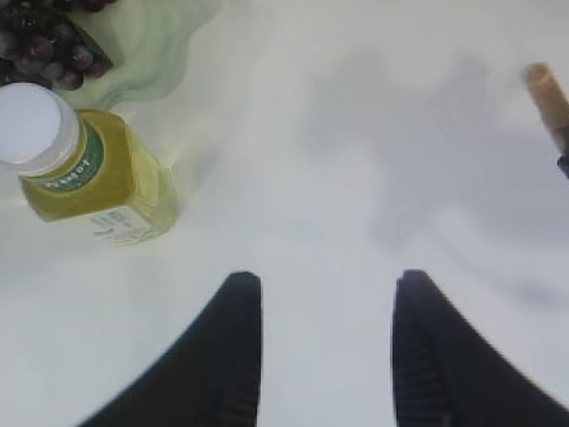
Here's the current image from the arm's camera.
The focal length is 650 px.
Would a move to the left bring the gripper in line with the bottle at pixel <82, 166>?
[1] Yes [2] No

1

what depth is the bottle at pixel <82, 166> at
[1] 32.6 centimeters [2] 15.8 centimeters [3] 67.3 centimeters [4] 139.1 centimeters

1

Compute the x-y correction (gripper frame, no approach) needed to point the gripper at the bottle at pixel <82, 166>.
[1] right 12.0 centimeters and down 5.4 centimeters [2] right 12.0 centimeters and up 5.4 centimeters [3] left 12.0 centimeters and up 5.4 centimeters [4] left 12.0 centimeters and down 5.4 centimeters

4

